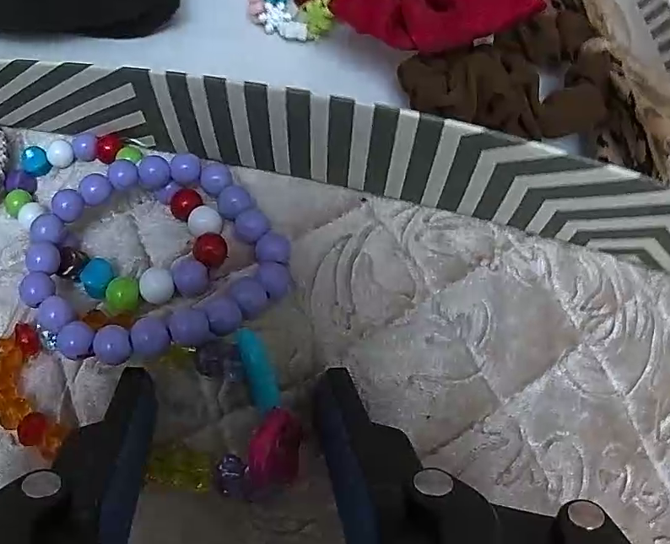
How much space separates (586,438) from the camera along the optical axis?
12.2 cm

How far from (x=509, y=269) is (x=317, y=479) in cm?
7.9

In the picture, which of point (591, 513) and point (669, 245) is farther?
point (669, 245)

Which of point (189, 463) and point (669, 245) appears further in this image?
point (669, 245)

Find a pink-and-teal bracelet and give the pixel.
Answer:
(274, 457)

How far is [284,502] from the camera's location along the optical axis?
108 mm

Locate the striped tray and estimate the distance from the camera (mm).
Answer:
(307, 144), 139 mm

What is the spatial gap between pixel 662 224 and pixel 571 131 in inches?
1.70

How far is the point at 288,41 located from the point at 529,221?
113 mm

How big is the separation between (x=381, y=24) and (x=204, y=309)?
0.102m

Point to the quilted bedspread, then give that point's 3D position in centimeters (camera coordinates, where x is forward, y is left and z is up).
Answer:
(518, 372), at (13.0, -4.9, -2.6)

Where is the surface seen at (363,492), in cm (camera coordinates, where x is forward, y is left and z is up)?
(8.0, -0.6, -3.6)

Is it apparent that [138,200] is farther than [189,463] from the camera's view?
Yes

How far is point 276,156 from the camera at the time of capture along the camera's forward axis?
0.147m

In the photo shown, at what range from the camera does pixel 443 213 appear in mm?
153

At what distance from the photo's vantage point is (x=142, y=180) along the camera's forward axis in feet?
0.462

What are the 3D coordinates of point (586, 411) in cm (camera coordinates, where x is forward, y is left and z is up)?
(12.6, -6.9, -3.7)

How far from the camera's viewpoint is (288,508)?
10.8 cm

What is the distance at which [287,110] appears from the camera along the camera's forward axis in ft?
0.422

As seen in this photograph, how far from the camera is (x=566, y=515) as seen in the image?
73 mm
